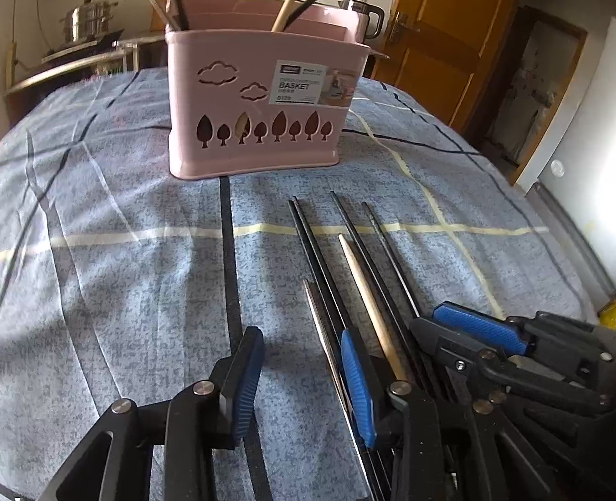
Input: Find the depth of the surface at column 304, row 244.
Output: approx. 6.6 in
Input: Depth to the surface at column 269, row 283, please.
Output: approx. 5.7 in
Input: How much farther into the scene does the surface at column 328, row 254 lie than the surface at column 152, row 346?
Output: approx. 2.3 in
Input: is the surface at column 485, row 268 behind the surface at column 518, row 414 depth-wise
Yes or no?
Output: yes
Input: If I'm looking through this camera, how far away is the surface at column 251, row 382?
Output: approx. 3.4 in
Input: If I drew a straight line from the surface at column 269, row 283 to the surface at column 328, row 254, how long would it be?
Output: approx. 1.6 in
